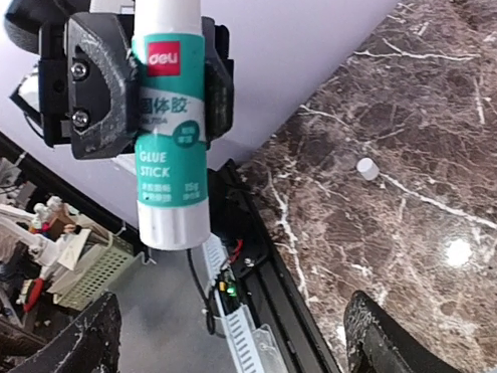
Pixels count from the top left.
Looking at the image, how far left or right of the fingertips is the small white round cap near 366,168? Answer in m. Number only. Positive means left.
-0.181
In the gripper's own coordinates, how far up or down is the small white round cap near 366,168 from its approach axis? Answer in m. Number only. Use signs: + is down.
0.141
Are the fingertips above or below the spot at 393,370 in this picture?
Above.
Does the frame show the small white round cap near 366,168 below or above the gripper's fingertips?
Above.
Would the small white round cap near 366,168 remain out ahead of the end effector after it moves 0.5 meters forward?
No.
